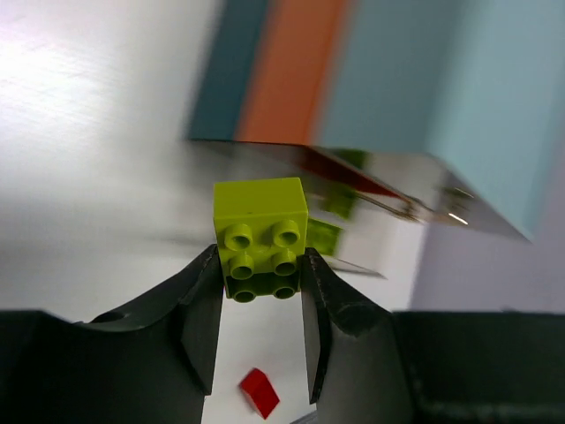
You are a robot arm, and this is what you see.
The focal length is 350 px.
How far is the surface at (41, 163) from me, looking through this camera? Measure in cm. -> The camera is 25.1cm from the surface at (41, 163).
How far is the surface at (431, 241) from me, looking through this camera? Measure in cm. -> The camera is 82.6cm from the surface at (431, 241).
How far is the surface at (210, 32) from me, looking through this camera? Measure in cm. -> The camera is 32.6cm from the surface at (210, 32).
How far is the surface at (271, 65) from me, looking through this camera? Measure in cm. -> The camera is 25.3cm from the surface at (271, 65).
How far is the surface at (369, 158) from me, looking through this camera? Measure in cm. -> The camera is 20.7cm from the surface at (369, 158).
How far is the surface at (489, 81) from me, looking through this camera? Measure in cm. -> The camera is 21.4cm from the surface at (489, 81).
